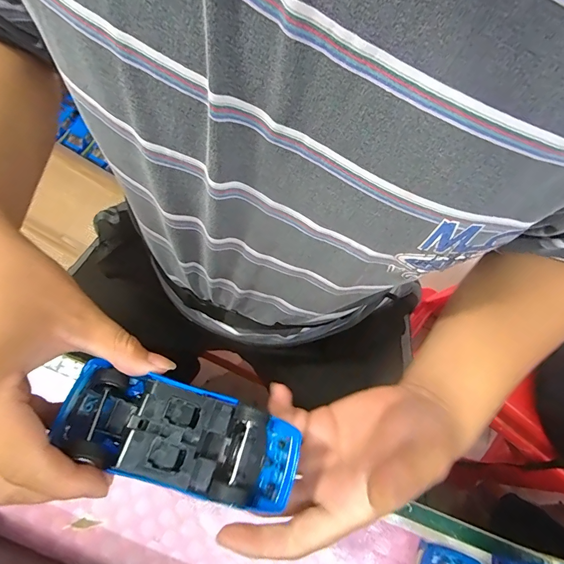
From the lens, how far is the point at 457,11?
5.59 inches

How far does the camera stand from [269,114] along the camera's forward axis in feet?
0.616

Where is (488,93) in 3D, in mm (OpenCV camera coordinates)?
(89, -81, 161)

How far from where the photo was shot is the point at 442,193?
0.641 feet

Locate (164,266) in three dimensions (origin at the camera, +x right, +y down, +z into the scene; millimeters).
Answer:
(-108, -14, 346)

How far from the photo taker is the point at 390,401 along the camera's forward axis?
0.867ft

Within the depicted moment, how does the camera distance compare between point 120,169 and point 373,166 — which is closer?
point 373,166

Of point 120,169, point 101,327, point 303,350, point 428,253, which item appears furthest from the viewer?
point 303,350

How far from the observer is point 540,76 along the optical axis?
156 mm

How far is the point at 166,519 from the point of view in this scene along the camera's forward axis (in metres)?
0.313

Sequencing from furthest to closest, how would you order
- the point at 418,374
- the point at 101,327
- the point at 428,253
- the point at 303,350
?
the point at 303,350, the point at 418,374, the point at 428,253, the point at 101,327

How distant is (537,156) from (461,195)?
1.44 inches

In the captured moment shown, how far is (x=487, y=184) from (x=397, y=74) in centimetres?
7.5

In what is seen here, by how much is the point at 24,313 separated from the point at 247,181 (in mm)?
136

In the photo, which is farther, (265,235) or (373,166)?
(265,235)

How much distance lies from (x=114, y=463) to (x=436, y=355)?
0.785 feet

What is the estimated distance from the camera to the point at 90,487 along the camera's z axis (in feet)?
0.585

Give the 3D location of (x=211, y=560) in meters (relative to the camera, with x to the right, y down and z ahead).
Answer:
(-0.058, 0.229, 0.308)

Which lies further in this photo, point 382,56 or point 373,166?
point 373,166

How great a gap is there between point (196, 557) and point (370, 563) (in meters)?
0.146

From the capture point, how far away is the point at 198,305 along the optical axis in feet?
1.258

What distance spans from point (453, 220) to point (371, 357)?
0.959ft

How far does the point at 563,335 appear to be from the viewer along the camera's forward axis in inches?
12.28
